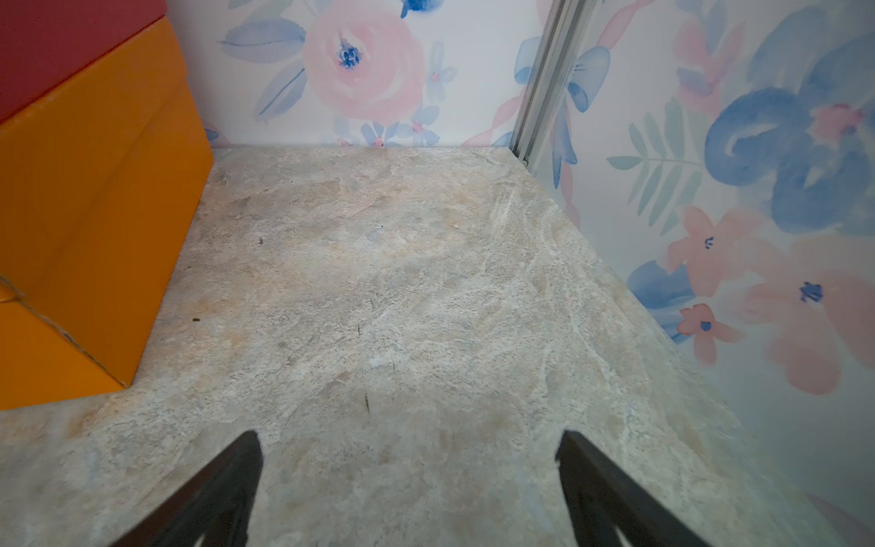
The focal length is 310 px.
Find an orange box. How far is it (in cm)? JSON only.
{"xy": [107, 156], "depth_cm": 16.9}
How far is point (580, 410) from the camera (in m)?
0.188
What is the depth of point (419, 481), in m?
0.155
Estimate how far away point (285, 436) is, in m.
0.163
